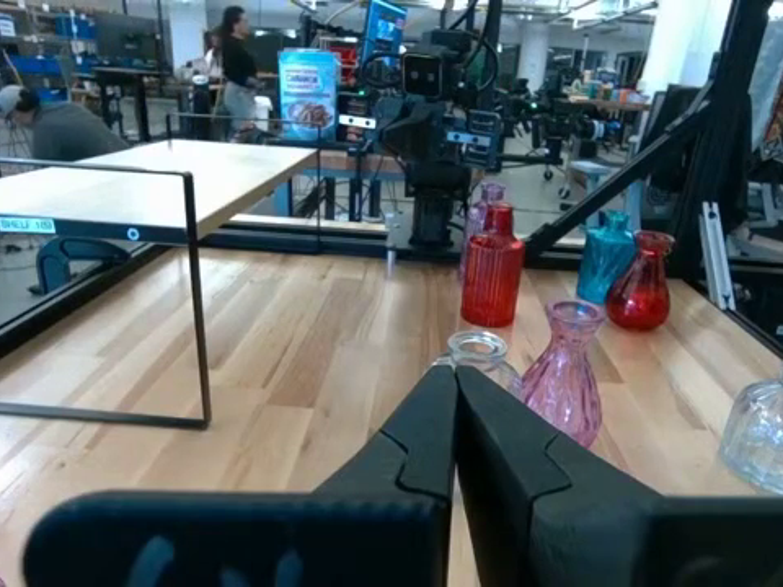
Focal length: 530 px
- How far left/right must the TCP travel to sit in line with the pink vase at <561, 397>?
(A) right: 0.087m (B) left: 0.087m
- A
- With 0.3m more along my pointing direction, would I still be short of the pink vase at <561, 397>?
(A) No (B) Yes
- A
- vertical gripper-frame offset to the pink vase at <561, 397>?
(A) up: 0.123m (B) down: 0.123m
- B
